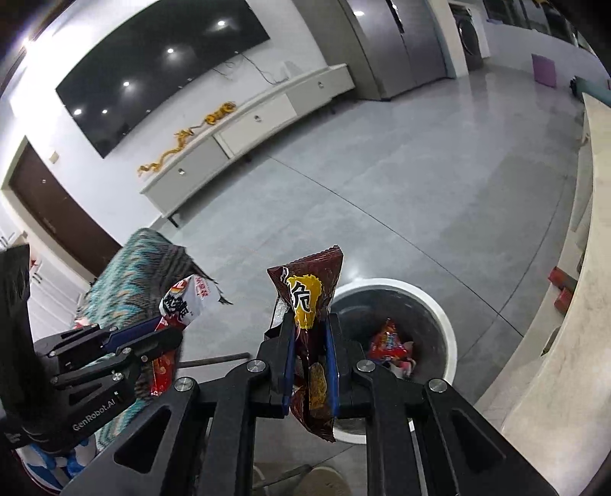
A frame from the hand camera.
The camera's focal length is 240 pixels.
excess range of point 380,75 relative to point 469,116: 0.29 m
point 244,92 z distance from camera: 1.45 m
lens-to-point 209,401 distance: 0.06 m
dist point 427,74 to point 209,401: 2.35 m
